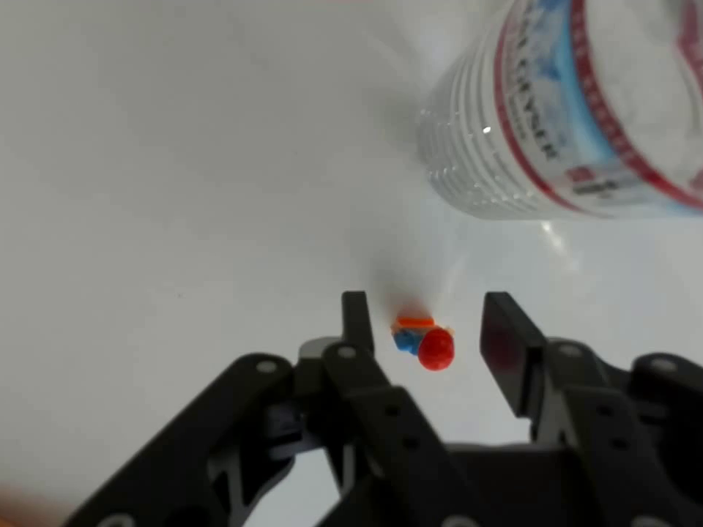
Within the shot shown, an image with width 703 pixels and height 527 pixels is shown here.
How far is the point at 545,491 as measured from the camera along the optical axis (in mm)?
87

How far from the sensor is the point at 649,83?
0.073 m

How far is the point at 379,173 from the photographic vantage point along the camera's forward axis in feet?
0.708

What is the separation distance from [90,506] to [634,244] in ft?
0.715

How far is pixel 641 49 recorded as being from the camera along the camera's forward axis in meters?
0.072

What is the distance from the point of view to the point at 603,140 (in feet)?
0.276

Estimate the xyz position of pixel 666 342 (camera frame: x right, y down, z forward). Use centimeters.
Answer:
(13.2, 3.3, 23.0)

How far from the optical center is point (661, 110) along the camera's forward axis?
0.240 feet

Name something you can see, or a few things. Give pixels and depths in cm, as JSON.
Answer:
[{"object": "small toy", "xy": [436, 349], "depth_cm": 19.3}]

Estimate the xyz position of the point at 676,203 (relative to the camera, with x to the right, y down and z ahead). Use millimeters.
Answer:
(51, -9, 86)

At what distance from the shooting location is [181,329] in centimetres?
21.6

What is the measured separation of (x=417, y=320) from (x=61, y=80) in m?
0.168

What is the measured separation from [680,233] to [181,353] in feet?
0.691

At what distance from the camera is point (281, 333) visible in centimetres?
21.9

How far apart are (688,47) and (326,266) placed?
0.161 meters

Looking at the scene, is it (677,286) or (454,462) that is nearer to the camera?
(454,462)

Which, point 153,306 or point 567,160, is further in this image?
point 153,306

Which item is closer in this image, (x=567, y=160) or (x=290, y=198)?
(x=567, y=160)
